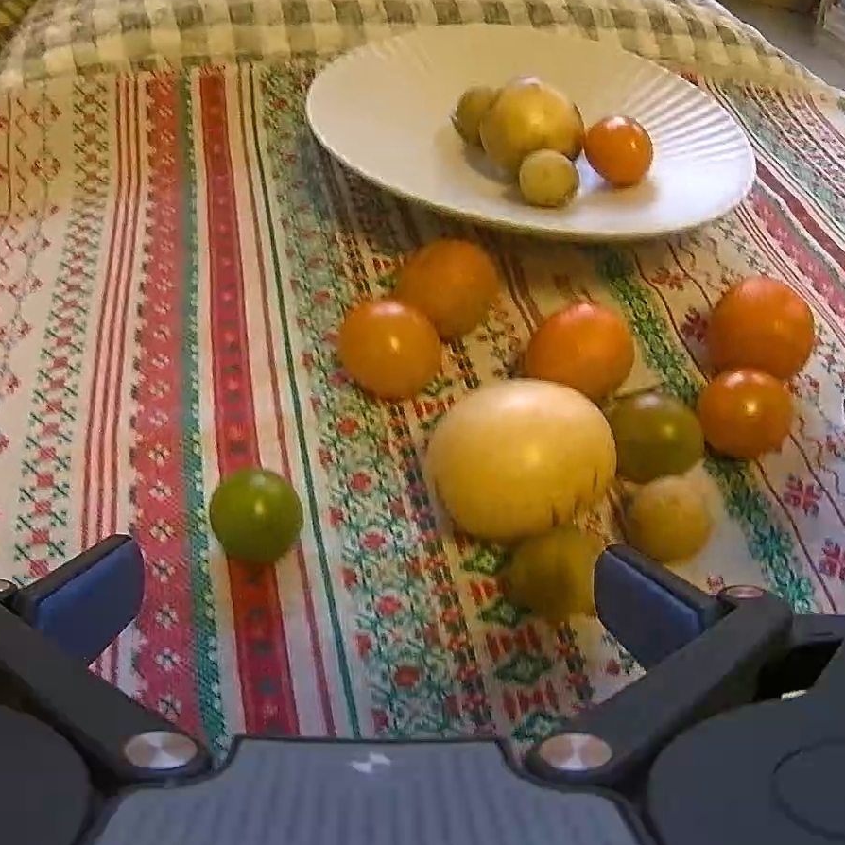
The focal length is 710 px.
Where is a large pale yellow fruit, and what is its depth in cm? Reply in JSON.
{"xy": [524, 456], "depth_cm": 18.0}
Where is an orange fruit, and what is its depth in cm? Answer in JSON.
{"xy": [450, 281], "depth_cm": 25.0}
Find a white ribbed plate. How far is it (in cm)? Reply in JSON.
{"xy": [382, 101], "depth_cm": 33.9}
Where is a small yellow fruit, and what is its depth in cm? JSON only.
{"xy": [665, 520], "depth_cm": 19.0}
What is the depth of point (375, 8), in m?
0.377
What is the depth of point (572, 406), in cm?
18.8
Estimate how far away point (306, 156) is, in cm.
35.4
